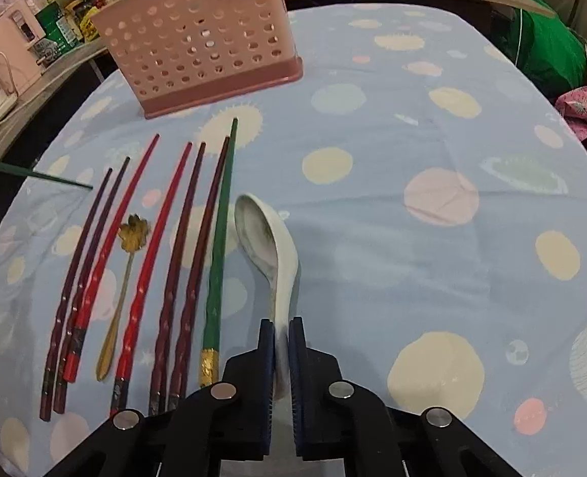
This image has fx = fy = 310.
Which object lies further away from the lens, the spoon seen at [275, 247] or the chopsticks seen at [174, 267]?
The chopsticks.
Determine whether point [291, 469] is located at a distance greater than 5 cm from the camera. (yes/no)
Yes.
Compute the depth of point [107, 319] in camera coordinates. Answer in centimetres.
17.7 cm.
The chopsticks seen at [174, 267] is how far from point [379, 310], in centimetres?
12.3 cm.
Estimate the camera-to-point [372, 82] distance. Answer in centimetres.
25.9 cm.
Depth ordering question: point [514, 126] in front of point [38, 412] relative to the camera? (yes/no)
No.
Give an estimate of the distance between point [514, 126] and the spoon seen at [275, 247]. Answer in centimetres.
22.3 cm.
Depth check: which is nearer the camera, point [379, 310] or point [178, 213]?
Point [379, 310].
